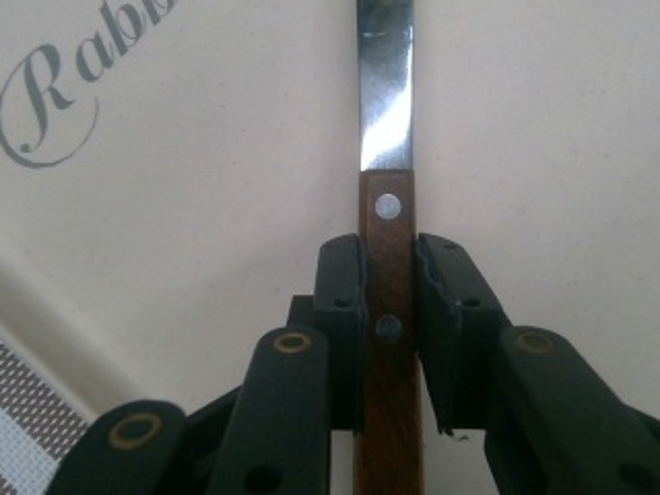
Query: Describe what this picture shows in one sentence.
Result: A black robotic gripper has its jaws on either side of the wooden handle of a metal-bladed utensil, over a cream surface with dark lettering.
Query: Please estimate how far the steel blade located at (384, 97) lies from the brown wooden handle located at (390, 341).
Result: About 5.4 centimeters.
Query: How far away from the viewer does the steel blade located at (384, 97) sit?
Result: About 10.1 centimeters.
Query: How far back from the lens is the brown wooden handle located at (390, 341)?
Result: About 9.1 centimeters.
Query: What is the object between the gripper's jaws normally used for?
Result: Cutting or spreading food
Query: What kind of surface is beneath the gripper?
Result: It is a smooth cream-coloured surface with a raised edge, like a tray, with grey decorative lettering printed on it.
